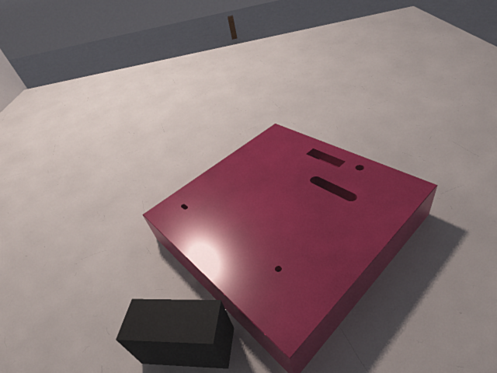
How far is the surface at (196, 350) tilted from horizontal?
Approx. 90 degrees.
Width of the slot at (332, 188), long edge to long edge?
Approx. 0.4 in.
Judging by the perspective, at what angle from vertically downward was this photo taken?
Approx. 49 degrees.
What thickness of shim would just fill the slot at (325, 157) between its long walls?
Approx. 0.5 in.
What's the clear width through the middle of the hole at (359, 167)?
Approx. 0.3 in.
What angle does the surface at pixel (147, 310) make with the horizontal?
Approx. 0 degrees.
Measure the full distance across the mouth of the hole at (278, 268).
Approx. 0.2 in.
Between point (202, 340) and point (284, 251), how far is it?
Approx. 3.3 in.
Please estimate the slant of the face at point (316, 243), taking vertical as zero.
Approx. 90 degrees.
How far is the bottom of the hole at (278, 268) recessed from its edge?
Approx. 0.2 in.
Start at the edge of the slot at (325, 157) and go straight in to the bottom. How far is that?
Approx. 0.4 in.
